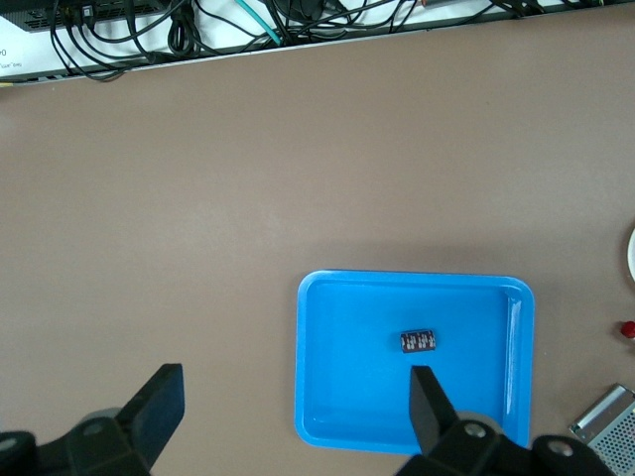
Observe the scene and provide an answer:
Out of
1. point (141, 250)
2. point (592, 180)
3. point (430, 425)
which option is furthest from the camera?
point (141, 250)

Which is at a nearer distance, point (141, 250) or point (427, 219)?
point (427, 219)

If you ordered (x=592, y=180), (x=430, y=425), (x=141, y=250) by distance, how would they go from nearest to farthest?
(x=430, y=425), (x=592, y=180), (x=141, y=250)

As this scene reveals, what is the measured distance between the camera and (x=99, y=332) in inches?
24.68

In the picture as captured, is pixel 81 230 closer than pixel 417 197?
No

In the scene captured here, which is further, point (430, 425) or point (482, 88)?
point (482, 88)

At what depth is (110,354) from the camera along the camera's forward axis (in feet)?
2.052

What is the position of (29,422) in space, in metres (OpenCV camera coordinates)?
(-0.489, 0.303, 0.641)

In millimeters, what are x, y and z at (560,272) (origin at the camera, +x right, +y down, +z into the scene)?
(349, 44, 556)

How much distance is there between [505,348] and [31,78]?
2.911 ft

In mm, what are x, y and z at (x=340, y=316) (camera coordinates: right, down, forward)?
(31, 114, 586)

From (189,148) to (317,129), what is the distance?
0.674 ft

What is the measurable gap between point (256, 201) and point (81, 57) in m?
0.378

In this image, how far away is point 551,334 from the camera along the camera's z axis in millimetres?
558

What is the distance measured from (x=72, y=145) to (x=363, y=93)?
47.9 cm

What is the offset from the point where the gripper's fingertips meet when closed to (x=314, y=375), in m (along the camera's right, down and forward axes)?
(0.000, 0.141, 0.422)

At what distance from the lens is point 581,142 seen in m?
0.550

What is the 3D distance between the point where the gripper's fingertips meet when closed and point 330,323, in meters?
0.428

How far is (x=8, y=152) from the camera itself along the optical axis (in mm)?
638

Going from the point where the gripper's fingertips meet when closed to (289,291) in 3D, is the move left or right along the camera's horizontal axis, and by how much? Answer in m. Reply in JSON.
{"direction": "left", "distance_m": 0.038}

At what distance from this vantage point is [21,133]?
2.084ft

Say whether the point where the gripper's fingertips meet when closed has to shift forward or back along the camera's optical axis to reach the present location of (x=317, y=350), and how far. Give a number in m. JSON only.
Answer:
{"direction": "forward", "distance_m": 0.423}

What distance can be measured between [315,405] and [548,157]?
50.6 cm

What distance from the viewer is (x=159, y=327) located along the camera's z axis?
0.617m

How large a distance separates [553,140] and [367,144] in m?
0.268

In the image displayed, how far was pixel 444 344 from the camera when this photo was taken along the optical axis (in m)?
0.573

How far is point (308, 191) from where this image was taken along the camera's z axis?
1.935 feet
